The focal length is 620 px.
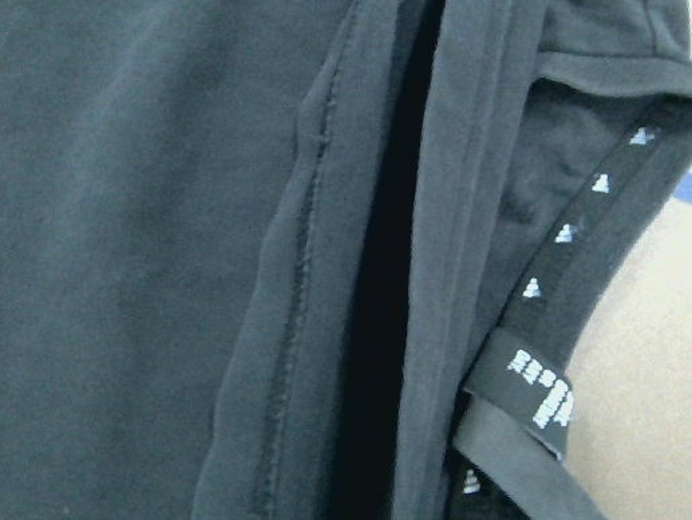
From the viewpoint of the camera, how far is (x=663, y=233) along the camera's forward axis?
0.618ft

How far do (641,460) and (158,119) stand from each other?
0.583ft

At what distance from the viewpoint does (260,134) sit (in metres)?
0.198

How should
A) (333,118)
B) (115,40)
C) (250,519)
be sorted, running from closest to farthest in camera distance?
(250,519), (333,118), (115,40)

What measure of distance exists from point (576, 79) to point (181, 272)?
0.443 feet

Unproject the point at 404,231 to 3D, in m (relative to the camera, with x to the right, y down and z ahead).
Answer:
(0.017, -0.008, 0.180)

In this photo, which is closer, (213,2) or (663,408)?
(663,408)

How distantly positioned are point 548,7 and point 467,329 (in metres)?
0.111

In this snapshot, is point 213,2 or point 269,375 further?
point 213,2

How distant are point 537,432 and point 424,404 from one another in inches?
1.26

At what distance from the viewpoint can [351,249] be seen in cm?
17.6

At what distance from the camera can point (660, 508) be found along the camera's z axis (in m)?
0.167

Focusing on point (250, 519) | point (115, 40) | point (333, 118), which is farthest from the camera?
point (115, 40)

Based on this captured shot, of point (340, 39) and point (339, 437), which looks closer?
point (339, 437)

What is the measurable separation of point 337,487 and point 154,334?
0.223ft

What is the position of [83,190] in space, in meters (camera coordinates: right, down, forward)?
(-0.081, -0.021, 0.195)

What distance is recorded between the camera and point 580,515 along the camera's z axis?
0.529 feet

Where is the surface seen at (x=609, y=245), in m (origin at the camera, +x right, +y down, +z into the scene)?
(0.079, -0.004, 0.182)

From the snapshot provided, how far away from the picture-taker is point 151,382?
177 mm

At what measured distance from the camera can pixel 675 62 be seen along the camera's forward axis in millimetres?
191

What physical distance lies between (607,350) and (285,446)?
0.097m

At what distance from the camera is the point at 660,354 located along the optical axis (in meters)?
0.179

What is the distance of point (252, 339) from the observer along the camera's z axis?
0.178m
